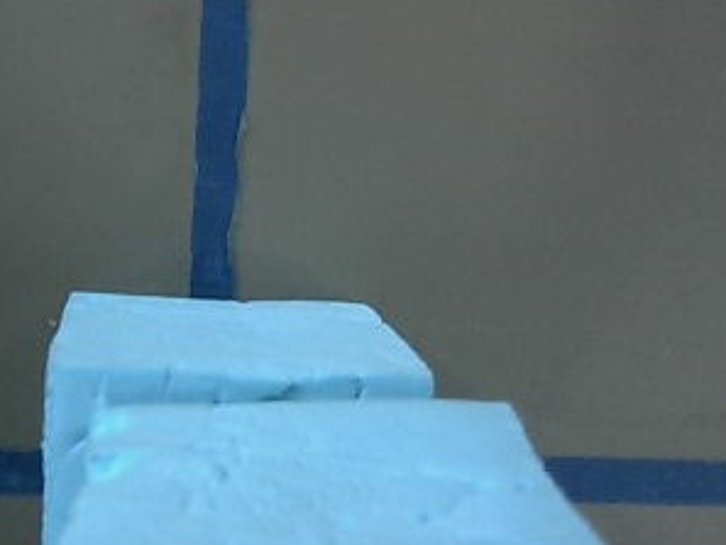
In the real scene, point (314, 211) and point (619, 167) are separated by 6.4 centimetres, point to point.
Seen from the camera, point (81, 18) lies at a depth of 21.8 centimetres.
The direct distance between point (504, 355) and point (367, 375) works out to 6.1 centimetres.
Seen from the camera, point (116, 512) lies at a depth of 12.8 centimetres.
